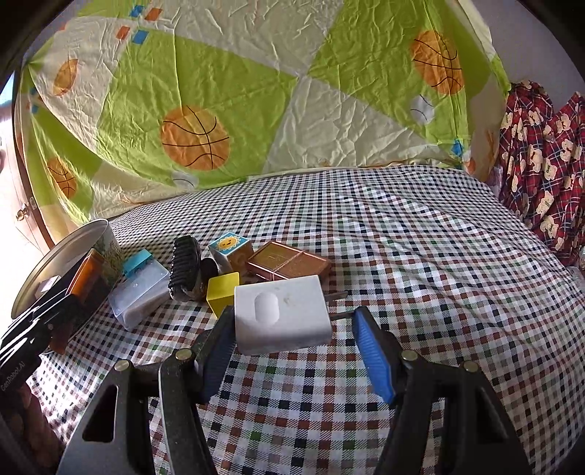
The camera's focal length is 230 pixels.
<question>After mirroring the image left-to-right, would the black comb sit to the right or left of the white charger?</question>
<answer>right</answer>
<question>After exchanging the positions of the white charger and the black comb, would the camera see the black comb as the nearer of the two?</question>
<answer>yes</answer>
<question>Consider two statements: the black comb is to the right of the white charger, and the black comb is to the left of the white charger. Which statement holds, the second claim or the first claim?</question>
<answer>the second claim</answer>
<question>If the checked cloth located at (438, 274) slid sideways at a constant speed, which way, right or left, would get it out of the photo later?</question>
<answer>left</answer>
